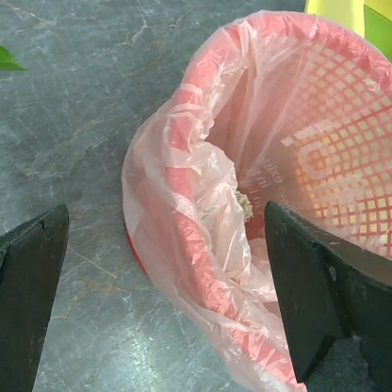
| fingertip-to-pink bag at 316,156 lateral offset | right by 15 centimetres |
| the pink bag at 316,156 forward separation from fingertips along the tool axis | 17 centimetres |
